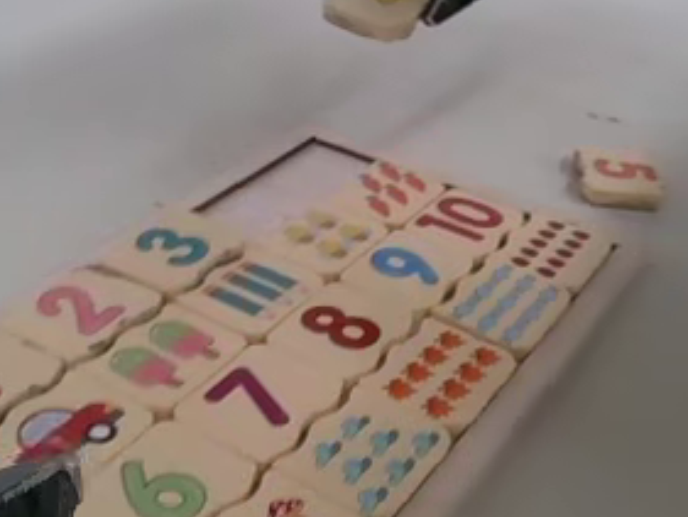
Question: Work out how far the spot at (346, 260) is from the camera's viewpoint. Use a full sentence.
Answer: Measured from the camera, the spot at (346, 260) is 27.5 centimetres away.

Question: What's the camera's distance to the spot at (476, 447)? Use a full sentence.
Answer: The distance from the camera to the spot at (476, 447) is 21.9 centimetres.

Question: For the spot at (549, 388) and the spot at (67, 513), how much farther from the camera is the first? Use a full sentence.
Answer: The camera's distance to the spot at (549, 388) is greater than its distance to the spot at (67, 513) by 15.4 centimetres.

